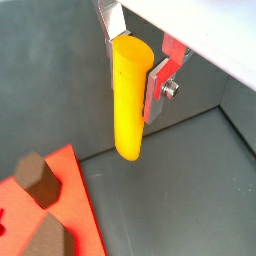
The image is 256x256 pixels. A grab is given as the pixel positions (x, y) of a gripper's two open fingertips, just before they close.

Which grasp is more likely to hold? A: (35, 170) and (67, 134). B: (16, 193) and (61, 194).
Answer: B

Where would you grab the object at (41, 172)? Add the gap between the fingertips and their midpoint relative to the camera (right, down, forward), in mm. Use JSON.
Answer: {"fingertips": [[22, 207], [58, 163]], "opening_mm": 53, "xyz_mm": [-102, 51, 191]}

